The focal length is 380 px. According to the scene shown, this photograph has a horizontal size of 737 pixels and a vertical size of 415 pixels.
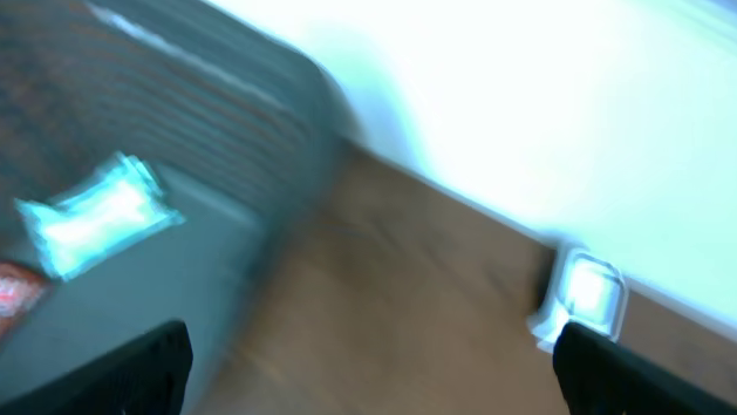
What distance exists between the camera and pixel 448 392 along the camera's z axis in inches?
18.75

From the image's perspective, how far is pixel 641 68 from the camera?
0.355 metres

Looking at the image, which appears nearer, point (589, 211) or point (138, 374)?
point (138, 374)

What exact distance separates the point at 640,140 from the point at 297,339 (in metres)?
0.454

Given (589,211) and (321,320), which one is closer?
(321,320)

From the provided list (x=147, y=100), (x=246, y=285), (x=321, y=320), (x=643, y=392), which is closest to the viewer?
(x=643, y=392)

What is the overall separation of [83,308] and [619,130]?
0.604 m

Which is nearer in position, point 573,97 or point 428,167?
point 573,97

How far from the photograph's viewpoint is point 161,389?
85 millimetres

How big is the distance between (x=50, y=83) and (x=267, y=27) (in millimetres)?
244

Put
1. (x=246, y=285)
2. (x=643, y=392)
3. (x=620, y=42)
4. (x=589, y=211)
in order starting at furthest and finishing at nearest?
(x=589, y=211), (x=246, y=285), (x=620, y=42), (x=643, y=392)

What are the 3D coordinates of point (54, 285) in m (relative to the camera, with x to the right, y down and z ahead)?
(-0.331, 0.082, 0.399)

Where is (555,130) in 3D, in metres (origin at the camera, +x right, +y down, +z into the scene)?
(0.219, -0.090, 0.442)

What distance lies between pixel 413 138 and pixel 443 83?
109 mm

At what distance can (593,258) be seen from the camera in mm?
524

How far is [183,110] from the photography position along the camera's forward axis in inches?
15.23

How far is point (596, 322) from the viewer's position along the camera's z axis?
0.497m

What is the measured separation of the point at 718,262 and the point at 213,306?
2.145 ft

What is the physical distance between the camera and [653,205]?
0.473 m

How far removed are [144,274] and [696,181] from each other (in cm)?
63.0

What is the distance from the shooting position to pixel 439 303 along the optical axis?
1.730ft

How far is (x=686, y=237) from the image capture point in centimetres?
49.2

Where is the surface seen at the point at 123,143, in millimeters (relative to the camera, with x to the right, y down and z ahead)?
(-287, -75, 445)
